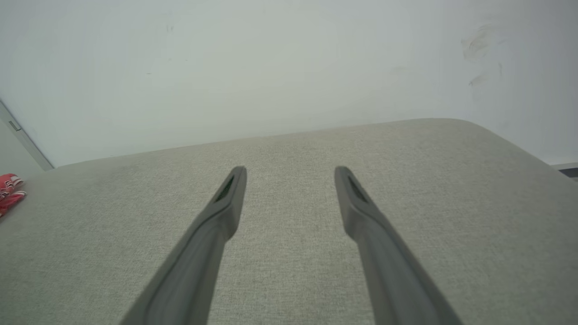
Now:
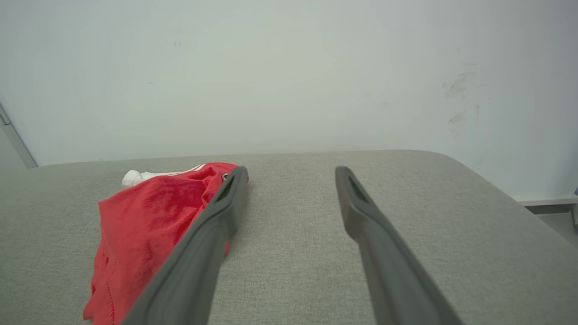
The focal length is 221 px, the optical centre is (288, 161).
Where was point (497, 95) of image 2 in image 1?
[523, 49]
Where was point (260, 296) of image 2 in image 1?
[271, 286]
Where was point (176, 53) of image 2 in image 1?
[169, 38]
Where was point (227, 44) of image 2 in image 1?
[221, 21]
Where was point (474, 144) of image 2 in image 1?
[498, 107]
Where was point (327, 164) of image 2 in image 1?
[337, 141]
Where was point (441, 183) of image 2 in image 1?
[464, 151]
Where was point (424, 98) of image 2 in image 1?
[440, 59]
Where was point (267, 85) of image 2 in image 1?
[267, 62]
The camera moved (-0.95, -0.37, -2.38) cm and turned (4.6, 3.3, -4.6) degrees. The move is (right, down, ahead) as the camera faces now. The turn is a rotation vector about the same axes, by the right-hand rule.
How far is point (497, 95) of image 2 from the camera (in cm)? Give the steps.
Same point in image 1: (523, 49)
Lens distortion: too large to triangulate
Depth by eye ~ 58.4 cm
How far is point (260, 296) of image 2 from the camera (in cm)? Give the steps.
Same point in image 1: (271, 286)
Lens distortion: small
Corrected for the turn = (271, 286) rotated by (-4.6, -3.3, 4.6) degrees = (246, 309)
Parallax in x = 246 - 260 = -14 px
Pixels from centre = 246 - 288 = -42 px
Depth = (focal length * move right - pixels from centre * move ahead) / parallax = (221 * (-0.95) - (-42) * (-2.38)) / (-14) = (-209.95 - 99.96) / (-14) = -309.91 / (-14) = 22.1 cm
